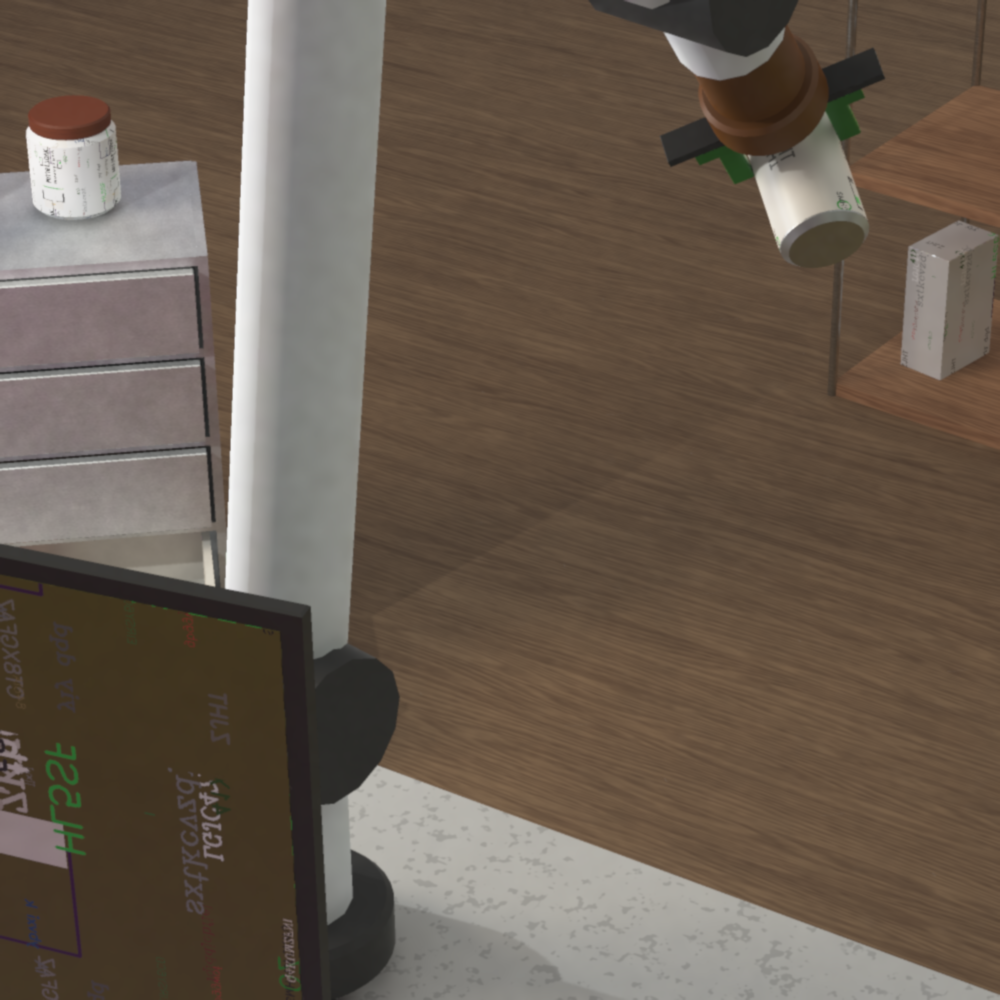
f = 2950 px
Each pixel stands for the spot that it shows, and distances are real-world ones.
direct distance the spot at pixel (216, 653)–the spot at pixel (811, 169)	0.710 m
lens-to-spot at pixel (790, 866) distance	2.792 m
the spot at pixel (216, 653) or the spot at pixel (342, 948) farther away	The spot at pixel (342, 948)
farther-by the spot at pixel (811, 169) vs the spot at pixel (149, 859)	0.538 m
est. distance the spot at pixel (149, 859) to the spot at pixel (317, 807)	0.081 m
the spot at pixel (317, 807) z distance from camera	1.113 m
range the spot at pixel (29, 942) to the spot at pixel (342, 948)	0.397 m
the spot at pixel (29, 942) distance from lens	1.199 m
